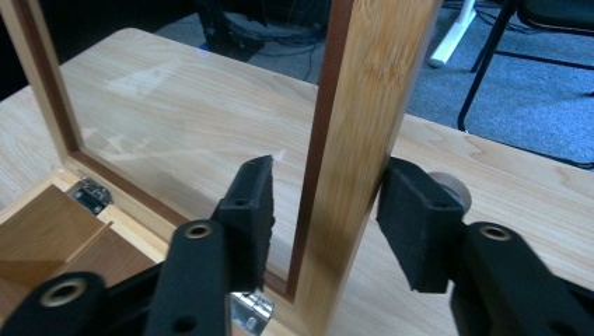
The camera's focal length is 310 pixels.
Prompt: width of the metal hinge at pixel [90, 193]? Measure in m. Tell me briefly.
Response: The true width of the metal hinge at pixel [90, 193] is 0.017 metres.

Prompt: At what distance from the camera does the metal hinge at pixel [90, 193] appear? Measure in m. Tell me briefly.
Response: The z-distance from the camera to the metal hinge at pixel [90, 193] is 0.213 metres.

